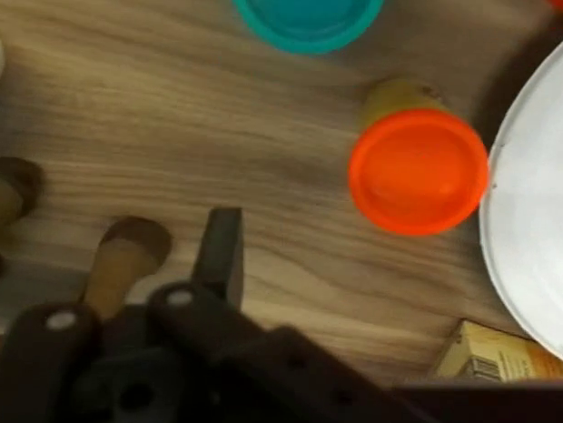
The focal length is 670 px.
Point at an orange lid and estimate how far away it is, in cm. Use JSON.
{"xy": [417, 174], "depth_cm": 23.0}
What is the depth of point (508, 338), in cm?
33.3
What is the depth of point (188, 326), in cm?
10.8
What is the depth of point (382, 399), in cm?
8.4
